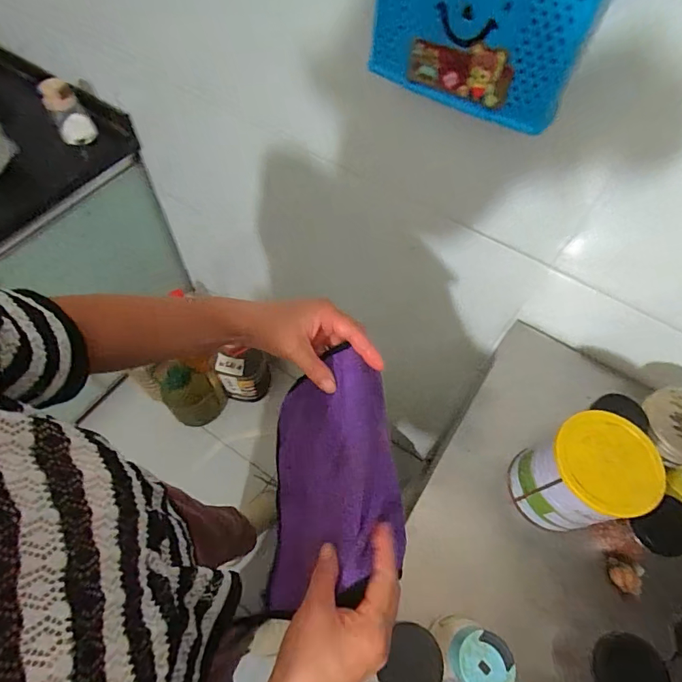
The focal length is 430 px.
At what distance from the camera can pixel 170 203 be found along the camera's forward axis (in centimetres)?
100.7

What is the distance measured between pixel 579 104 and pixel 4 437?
548mm

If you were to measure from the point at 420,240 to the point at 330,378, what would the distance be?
1.217 feet

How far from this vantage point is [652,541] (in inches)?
16.38

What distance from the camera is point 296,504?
39.3 centimetres

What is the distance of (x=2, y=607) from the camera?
20.9 centimetres

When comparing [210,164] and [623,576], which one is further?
[210,164]

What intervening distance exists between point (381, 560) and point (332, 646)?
0.067m

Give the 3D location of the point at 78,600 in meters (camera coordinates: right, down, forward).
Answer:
(-0.144, 0.142, 0.234)

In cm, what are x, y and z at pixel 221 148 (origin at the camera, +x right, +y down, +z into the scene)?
(-23.2, -37.4, 83.1)

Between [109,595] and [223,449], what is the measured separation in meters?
1.017

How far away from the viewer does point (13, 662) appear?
20.2 centimetres

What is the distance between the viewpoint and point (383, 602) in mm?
303

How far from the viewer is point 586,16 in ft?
1.040

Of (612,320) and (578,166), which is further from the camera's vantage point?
(612,320)

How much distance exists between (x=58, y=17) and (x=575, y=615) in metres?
1.169

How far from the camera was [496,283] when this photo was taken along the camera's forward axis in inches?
25.36

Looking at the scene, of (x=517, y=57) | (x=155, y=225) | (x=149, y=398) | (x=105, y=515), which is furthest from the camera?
(x=149, y=398)

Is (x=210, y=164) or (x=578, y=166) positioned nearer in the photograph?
(x=578, y=166)

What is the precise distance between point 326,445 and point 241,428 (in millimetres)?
943

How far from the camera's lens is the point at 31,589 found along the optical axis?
221mm

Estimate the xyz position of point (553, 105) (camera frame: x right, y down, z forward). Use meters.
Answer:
(0.187, -0.207, 0.377)

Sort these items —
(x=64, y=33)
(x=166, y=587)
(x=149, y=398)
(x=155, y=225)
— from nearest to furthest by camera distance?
1. (x=166, y=587)
2. (x=64, y=33)
3. (x=155, y=225)
4. (x=149, y=398)
